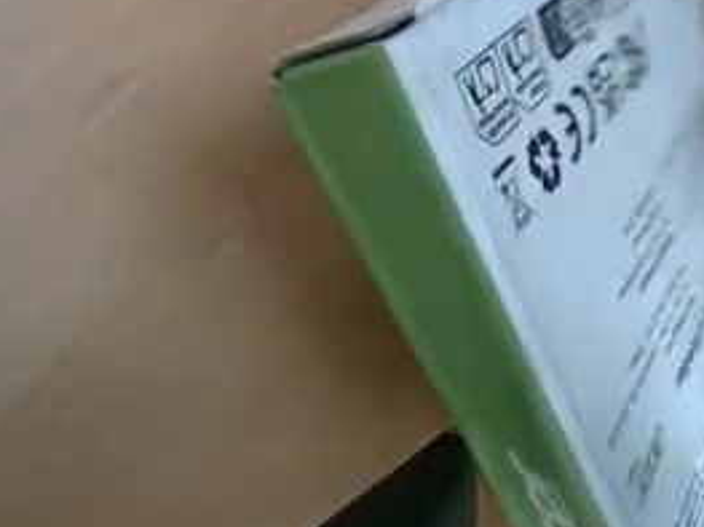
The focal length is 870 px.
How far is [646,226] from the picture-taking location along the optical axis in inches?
4.65

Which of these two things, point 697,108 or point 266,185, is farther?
point 697,108

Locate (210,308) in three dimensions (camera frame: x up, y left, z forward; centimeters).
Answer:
(-0.5, 1.5, 9.8)

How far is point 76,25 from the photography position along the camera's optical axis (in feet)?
0.296

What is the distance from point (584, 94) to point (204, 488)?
6.6 cm

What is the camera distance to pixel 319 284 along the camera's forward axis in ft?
0.350

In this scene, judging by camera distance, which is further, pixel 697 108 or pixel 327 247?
pixel 697 108

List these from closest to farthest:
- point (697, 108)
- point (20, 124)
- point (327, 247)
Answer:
1. point (20, 124)
2. point (327, 247)
3. point (697, 108)

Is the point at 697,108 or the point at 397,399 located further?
the point at 697,108

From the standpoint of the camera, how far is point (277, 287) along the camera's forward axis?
0.103 metres

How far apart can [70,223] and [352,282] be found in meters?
0.034

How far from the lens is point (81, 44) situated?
0.090 metres

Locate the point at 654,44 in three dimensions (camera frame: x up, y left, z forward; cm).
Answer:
(3.3, -4.6, 12.7)

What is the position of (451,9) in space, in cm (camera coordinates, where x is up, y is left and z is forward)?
(2.5, -1.0, 8.8)

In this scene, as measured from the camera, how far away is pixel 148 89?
94 mm

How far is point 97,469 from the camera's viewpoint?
91 millimetres

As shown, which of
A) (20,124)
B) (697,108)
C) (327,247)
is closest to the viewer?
(20,124)

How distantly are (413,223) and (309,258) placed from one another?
20 millimetres

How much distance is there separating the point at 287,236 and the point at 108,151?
0.022 meters

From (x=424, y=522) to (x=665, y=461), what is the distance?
0.050 meters

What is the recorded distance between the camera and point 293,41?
0.104m

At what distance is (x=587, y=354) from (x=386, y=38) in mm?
45

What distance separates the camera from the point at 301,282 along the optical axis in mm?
105
